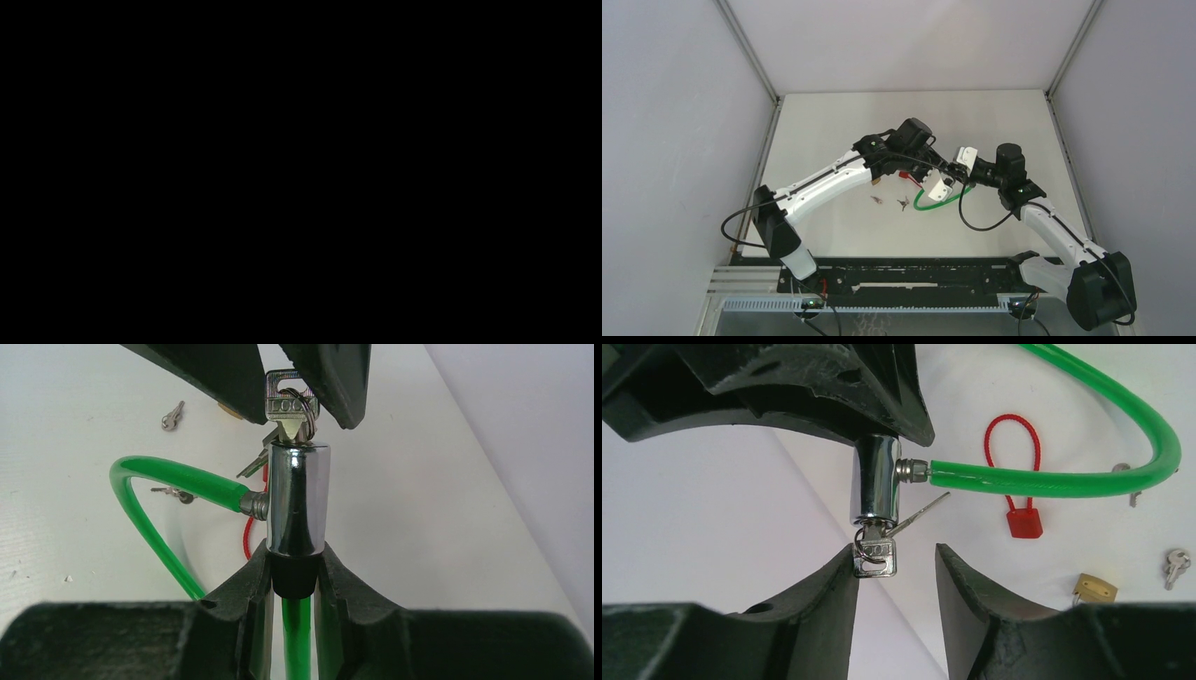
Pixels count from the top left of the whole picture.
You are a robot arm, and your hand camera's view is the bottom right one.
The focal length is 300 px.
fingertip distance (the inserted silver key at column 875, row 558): 1 inch
